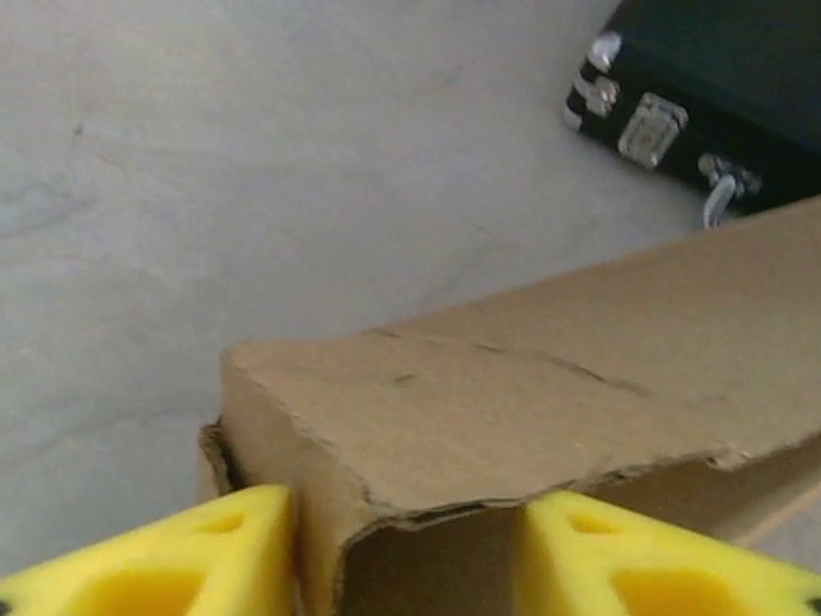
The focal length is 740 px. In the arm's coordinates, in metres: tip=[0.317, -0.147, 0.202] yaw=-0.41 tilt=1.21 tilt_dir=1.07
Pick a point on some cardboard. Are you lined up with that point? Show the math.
Cardboard: pixel (730, 364)
Where the gripper would land, going straight down: (408, 528)
Error right in the picture: about 0.058 m
Error up in the picture: about 0.034 m
Picture right, in the arm's axes = (cos(yaw), sin(yaw)) = (cos(-0.41), sin(-0.41)) = (0.917, -0.399)
Picture up, in the arm's axes = (-sin(yaw), cos(yaw)) = (0.399, 0.917)
Move = error right * picture right + error up * picture up = 0.058 * (0.917, -0.399) + 0.034 * (0.399, 0.917) = (0.067, 0.008) m
Goal = tip + move = (0.317, -0.147) + (0.067, 0.008) = (0.384, -0.139) m
Length of the move = sqrt(0.067^2 + 0.008^2) = 0.067 m
Lined up (within 0.02 m)? 0.067 >= 0.02, so no
